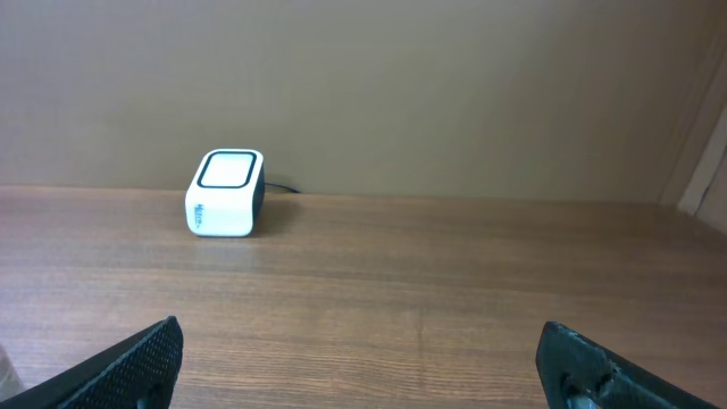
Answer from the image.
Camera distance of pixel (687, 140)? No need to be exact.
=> It's roughly 60 cm from the lens.
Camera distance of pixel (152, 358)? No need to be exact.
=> It's roughly 8 cm from the lens.
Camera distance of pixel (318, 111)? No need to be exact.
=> It's roughly 59 cm from the lens.
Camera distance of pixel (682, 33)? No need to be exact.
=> It's roughly 54 cm from the lens.
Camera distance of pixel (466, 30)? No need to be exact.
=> It's roughly 54 cm from the lens.
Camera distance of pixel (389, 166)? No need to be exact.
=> It's roughly 63 cm from the lens.
